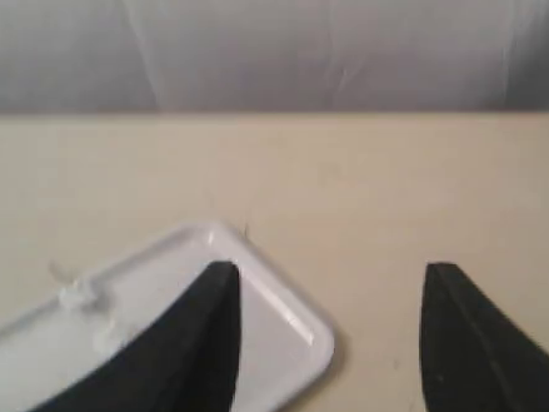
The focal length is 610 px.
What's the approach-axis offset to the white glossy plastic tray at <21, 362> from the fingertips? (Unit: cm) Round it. 27 cm
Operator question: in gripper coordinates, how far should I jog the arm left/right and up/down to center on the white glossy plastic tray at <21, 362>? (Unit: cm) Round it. 23 cm left, 24 cm down
